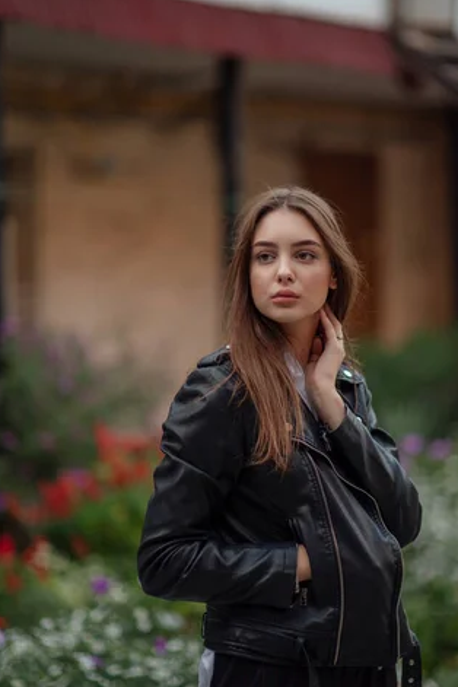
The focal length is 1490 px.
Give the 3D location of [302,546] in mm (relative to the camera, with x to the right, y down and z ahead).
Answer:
(131, 360, 2643)

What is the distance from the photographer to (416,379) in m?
10.1

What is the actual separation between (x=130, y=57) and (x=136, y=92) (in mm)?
957

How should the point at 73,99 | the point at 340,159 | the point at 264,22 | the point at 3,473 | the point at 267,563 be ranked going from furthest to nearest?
the point at 340,159 > the point at 73,99 > the point at 264,22 > the point at 3,473 > the point at 267,563

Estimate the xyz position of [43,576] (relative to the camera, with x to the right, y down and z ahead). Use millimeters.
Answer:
(-752, 944, 6027)

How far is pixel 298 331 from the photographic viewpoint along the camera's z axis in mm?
2811

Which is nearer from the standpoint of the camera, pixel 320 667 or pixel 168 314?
pixel 320 667

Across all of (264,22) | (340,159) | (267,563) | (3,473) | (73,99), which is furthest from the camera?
(340,159)

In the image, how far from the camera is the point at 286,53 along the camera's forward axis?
912 centimetres

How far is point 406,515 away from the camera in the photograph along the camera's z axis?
2793 millimetres

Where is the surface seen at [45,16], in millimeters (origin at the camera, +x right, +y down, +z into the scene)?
(-946, -1689, 7704)

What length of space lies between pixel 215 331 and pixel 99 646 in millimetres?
8195

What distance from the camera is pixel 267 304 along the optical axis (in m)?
2.74

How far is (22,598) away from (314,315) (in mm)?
3099

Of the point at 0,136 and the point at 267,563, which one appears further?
the point at 0,136

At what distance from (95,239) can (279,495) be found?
359 inches

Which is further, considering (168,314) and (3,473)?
(168,314)

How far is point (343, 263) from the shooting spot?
2.81 metres

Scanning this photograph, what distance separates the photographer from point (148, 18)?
27.2 ft

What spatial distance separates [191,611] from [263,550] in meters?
3.08

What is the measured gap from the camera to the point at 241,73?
362 inches

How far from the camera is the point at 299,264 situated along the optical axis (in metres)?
2.75

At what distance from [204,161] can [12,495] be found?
586 cm
